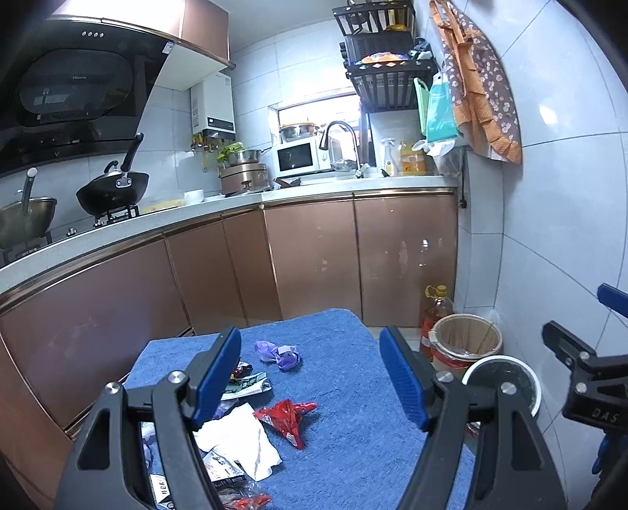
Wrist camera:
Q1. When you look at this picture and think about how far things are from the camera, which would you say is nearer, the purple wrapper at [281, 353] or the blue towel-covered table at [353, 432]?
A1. blue towel-covered table

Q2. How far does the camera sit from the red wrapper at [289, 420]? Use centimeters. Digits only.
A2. 26.6

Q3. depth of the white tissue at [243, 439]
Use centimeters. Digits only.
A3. 27.0

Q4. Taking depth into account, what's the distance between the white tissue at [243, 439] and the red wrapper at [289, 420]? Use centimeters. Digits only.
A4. 8.5

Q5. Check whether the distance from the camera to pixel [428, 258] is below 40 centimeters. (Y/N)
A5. N

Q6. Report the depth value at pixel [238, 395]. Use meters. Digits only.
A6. 0.337

